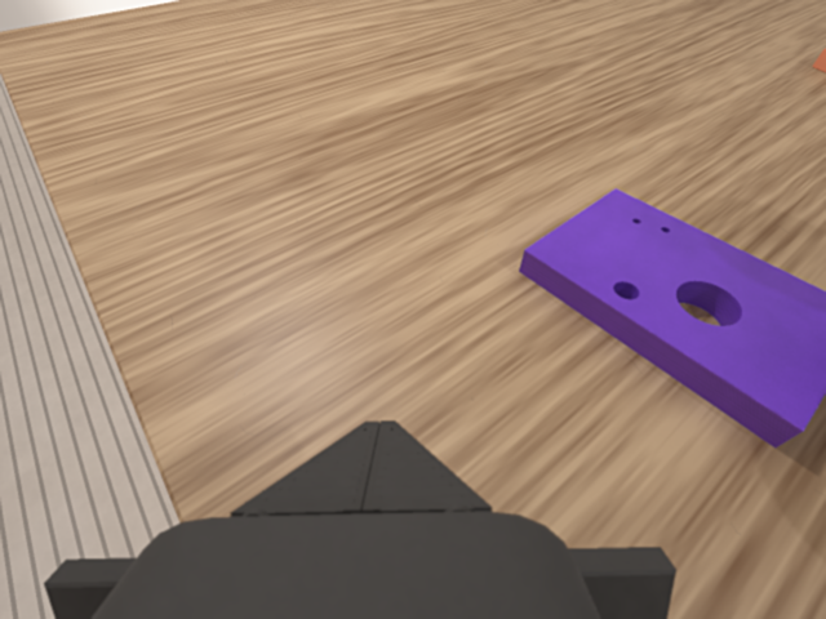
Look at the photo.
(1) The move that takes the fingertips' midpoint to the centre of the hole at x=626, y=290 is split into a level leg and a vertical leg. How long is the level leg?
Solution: about 15.0 centimeters
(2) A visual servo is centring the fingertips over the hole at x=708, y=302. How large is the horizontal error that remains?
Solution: about 17.7 centimeters
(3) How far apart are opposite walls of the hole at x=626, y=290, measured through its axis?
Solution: about 1.3 centimeters
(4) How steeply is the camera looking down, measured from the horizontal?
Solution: about 50°
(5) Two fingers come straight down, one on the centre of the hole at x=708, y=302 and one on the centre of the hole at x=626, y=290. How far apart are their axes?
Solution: about 3.9 centimeters
